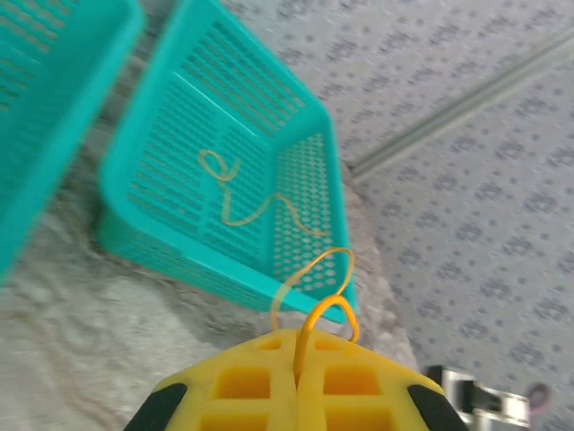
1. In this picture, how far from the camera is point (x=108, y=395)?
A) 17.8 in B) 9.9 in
B) 9.9 in
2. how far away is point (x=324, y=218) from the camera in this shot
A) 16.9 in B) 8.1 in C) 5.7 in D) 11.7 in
A) 16.9 in
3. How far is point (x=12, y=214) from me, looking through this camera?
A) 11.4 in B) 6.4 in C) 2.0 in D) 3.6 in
B) 6.4 in
